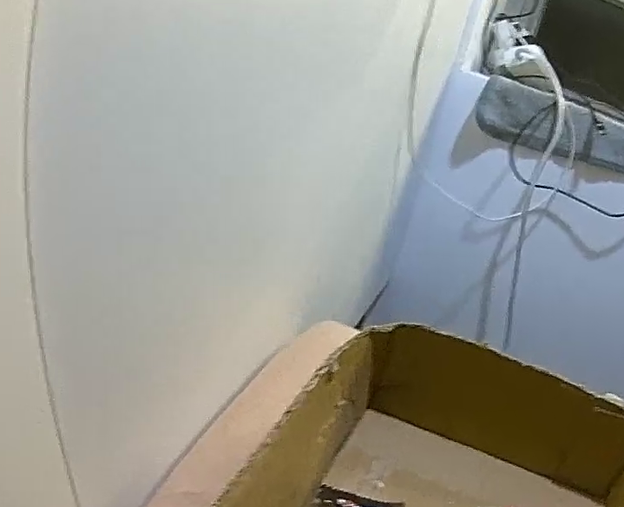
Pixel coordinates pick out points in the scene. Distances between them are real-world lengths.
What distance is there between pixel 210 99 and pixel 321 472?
174mm

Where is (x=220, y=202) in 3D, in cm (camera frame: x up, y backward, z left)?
(2.4, -24.5, 4.2)

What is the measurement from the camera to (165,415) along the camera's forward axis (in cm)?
24.6

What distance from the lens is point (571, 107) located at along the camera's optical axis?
608mm

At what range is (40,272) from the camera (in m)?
0.144

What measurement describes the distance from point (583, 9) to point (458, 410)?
1.316m

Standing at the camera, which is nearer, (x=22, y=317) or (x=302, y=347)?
(x=22, y=317)

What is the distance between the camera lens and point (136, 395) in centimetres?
21.6

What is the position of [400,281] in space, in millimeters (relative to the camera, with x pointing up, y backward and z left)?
(-41, -779, -129)

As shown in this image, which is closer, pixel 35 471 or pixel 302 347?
pixel 35 471

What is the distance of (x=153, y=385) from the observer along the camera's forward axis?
0.748ft

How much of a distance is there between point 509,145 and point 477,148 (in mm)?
44

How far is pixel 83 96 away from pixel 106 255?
2.23 inches

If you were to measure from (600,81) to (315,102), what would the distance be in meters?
1.237

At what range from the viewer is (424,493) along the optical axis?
9.53 inches

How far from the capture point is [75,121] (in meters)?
0.141

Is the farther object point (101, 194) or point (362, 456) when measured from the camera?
point (362, 456)

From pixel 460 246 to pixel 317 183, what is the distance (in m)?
0.421

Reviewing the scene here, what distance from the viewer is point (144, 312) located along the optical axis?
20.8 centimetres

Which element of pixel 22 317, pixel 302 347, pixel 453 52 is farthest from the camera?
pixel 453 52

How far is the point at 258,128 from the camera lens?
0.837 feet

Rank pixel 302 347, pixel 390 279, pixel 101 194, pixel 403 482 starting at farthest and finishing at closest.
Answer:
pixel 390 279 → pixel 302 347 → pixel 403 482 → pixel 101 194

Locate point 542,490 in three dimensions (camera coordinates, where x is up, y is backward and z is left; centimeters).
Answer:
(-12.9, -25.4, -12.7)
